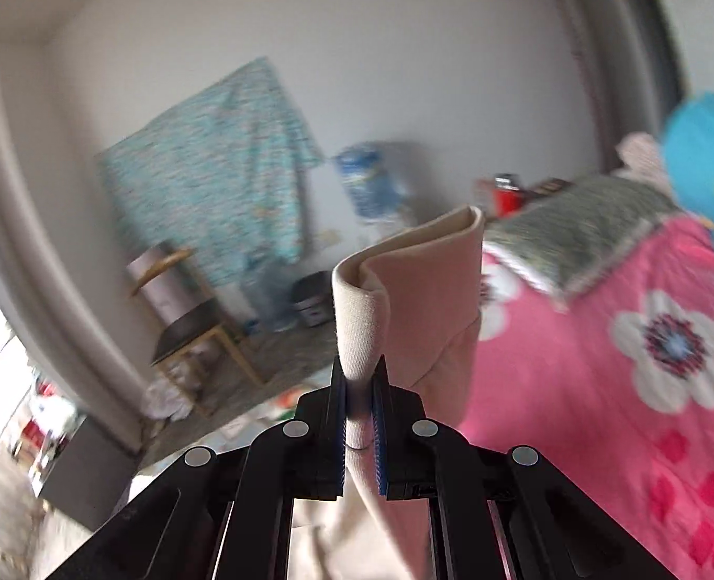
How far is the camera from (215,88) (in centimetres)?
131.7

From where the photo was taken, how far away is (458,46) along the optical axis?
4.468 ft

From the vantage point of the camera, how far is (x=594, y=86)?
1.373m

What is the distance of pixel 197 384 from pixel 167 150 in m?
1.305

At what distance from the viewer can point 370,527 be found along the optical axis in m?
0.318

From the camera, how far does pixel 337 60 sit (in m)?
1.363

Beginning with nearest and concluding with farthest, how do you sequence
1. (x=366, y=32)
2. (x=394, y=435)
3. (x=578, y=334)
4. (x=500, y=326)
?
(x=394, y=435) < (x=578, y=334) < (x=500, y=326) < (x=366, y=32)

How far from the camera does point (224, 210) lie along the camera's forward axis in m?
1.656

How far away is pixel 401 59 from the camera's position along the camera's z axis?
4.575 feet

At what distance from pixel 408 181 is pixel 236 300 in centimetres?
123.9

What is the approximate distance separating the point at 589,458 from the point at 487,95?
1907 mm

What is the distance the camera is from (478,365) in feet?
1.419

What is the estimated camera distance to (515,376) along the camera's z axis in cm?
39.1

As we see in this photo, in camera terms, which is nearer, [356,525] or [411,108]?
[356,525]

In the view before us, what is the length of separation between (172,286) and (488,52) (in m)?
2.293

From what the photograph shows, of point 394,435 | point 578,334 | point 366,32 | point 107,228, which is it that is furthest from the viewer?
point 107,228

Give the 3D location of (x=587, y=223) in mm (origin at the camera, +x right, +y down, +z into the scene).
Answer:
(433, -123, 480)

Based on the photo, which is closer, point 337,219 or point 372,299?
point 372,299

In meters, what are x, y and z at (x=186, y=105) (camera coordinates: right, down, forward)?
(-0.915, -0.976, 1.323)

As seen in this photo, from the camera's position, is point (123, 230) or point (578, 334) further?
point (123, 230)

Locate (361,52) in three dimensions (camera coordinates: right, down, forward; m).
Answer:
(0.021, -1.249, 1.354)

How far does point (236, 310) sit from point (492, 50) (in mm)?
2245

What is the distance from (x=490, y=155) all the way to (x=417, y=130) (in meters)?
0.492
